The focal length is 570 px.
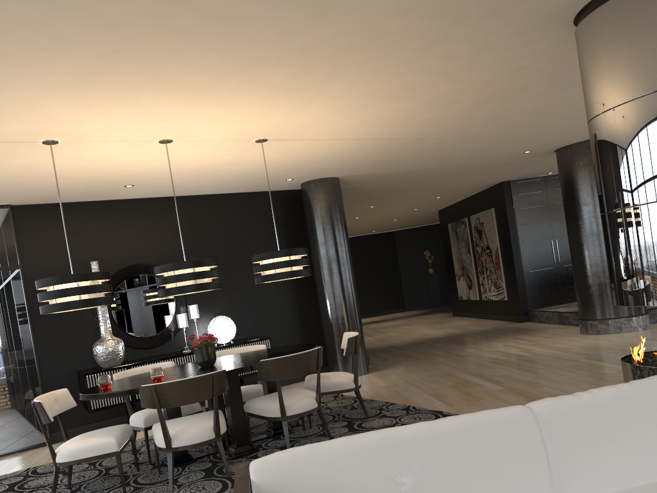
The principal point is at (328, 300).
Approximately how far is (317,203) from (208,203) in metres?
1.46

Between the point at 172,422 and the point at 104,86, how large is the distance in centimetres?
243

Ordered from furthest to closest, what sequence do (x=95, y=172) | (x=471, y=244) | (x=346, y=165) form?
(x=471, y=244), (x=346, y=165), (x=95, y=172)

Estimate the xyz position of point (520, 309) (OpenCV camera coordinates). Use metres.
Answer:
(3.70, 0.17, 10.93)

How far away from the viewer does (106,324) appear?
252 inches

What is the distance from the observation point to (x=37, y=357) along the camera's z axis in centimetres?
642

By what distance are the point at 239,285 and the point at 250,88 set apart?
4.00 m

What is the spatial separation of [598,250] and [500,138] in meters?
2.37

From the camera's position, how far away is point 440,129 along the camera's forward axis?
5982 mm

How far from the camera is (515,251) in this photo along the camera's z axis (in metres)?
10.9

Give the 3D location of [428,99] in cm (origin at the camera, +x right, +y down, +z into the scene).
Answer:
(86, -172, 485)

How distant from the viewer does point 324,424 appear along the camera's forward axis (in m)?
4.72

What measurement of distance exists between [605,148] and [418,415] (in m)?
2.72

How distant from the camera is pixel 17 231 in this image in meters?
6.38

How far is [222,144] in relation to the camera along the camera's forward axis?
5245mm

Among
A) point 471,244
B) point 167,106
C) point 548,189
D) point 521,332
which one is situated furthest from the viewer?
point 471,244

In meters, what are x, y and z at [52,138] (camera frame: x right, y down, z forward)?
(-2.11, -1.24, 4.33)

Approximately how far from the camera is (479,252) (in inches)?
484

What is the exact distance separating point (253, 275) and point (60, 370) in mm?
2664

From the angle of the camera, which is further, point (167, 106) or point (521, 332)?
point (521, 332)

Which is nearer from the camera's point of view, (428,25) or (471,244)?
(428,25)

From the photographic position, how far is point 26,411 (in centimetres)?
633

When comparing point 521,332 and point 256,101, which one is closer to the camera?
point 256,101
